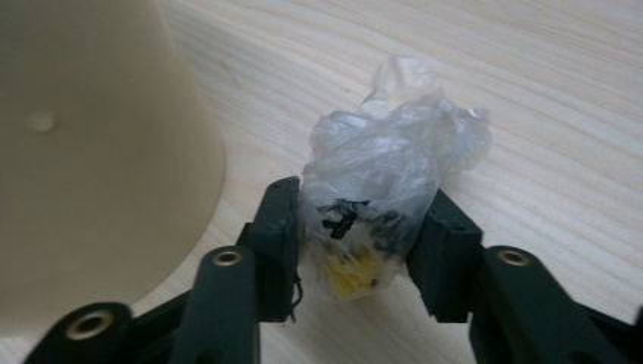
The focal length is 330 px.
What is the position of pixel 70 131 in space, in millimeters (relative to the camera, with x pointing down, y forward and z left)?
(-12, 74, 56)

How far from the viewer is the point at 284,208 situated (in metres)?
0.083

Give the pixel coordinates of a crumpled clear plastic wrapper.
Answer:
(395,144)

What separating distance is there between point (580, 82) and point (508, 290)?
165mm

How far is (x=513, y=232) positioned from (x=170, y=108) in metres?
0.141

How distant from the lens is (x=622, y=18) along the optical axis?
7.36 inches

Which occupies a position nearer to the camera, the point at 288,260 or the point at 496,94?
the point at 288,260

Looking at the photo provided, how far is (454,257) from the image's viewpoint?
0.074 metres

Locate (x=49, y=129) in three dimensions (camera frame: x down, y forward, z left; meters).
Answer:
(-0.011, 0.070, 0.058)

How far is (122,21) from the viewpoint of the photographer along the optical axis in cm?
8.0

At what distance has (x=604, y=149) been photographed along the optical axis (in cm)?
15.3

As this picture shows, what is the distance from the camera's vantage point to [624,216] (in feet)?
0.455

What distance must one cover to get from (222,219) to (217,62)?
0.099 metres

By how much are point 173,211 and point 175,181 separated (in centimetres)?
1.3

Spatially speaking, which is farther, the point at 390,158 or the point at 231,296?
the point at 390,158

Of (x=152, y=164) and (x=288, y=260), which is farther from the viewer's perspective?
(x=152, y=164)

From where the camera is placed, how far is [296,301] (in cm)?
13.0

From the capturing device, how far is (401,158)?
87mm
